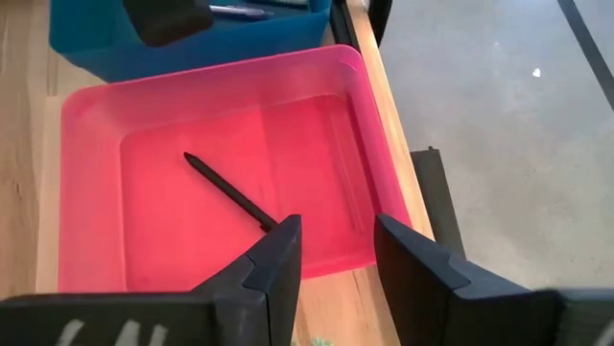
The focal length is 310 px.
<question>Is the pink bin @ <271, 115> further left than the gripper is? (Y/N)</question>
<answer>Y.</answer>
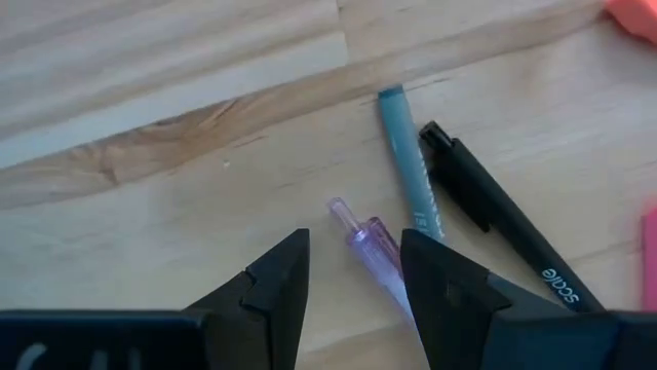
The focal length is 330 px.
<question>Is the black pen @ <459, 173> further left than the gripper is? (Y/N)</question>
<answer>N.</answer>
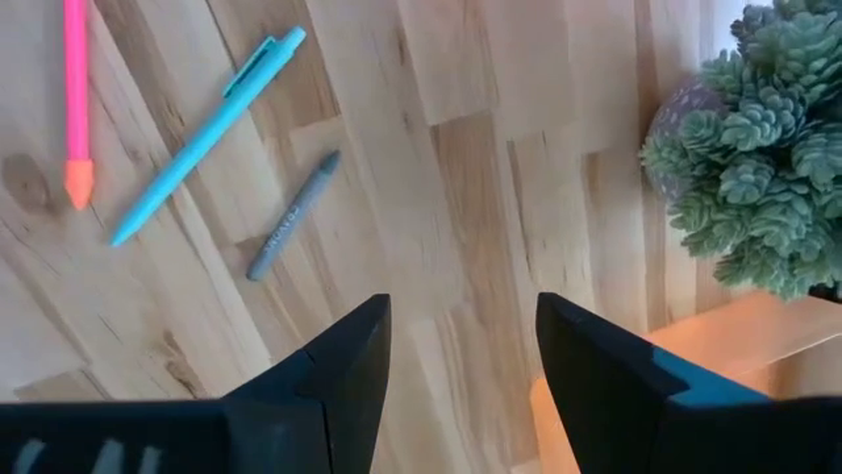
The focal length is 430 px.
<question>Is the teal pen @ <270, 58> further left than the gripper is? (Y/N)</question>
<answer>Y.</answer>
